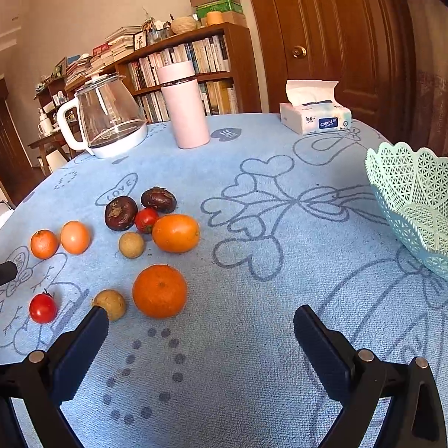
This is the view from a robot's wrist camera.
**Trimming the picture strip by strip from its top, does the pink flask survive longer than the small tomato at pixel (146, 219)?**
No

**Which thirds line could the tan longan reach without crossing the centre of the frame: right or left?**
Left

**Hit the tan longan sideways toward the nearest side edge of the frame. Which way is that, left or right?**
Left

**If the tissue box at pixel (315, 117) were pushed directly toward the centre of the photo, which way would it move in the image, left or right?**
Left

